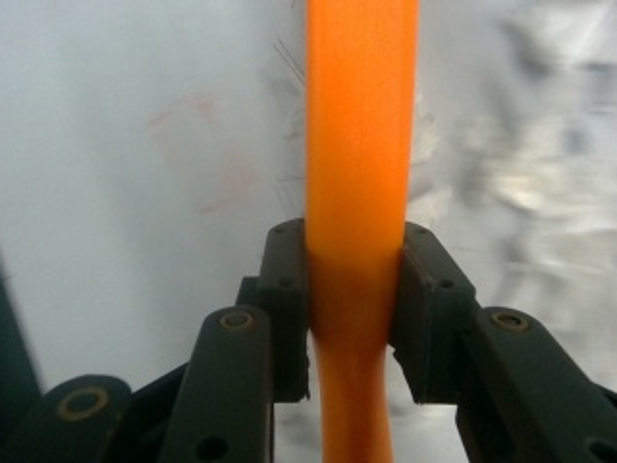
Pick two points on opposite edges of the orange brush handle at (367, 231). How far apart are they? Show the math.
Actual size ≈ 2.0 cm
Edge pixels: (307, 231), (402, 231)
Size in the image = 402 - 307 = 95 px
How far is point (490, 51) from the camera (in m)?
0.154
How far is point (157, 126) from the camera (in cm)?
16.8
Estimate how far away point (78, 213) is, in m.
0.171
